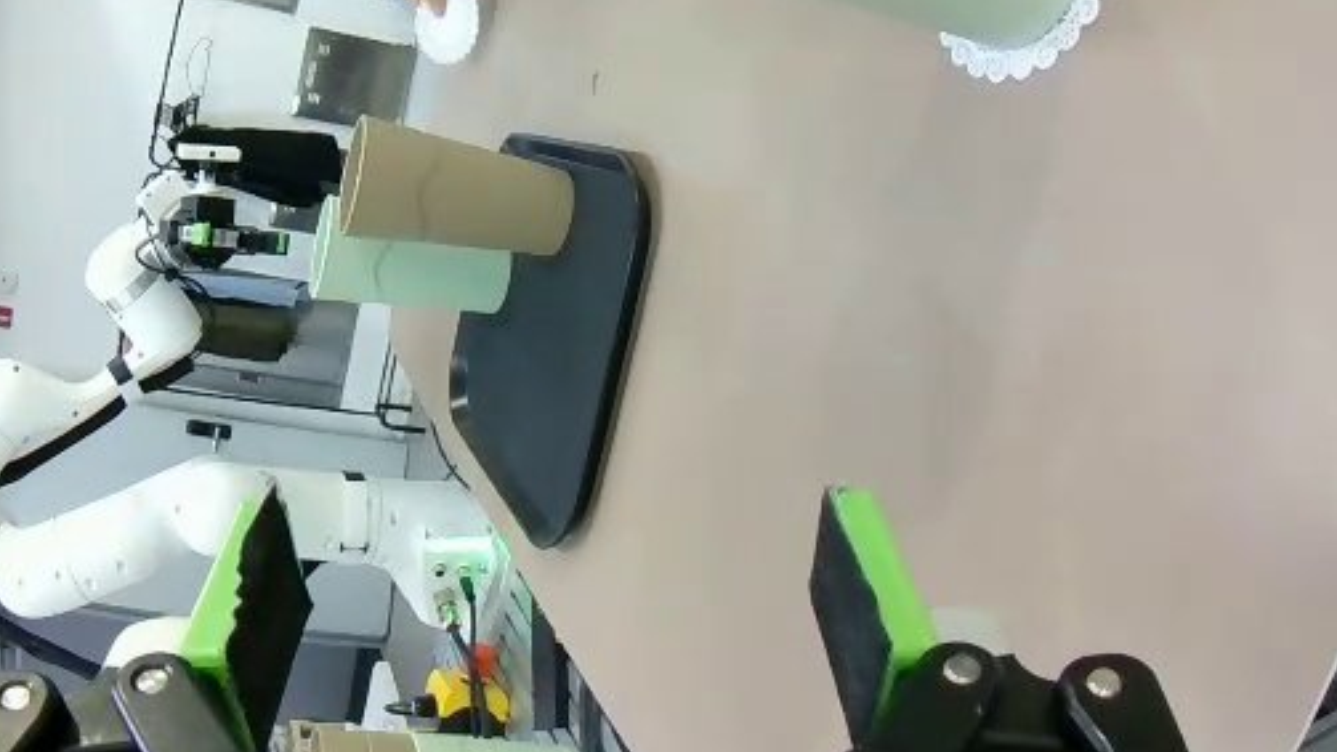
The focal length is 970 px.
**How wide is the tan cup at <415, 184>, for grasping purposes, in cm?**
6.8 cm

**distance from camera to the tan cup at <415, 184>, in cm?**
64.0 cm

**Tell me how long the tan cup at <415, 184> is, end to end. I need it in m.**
0.161 m

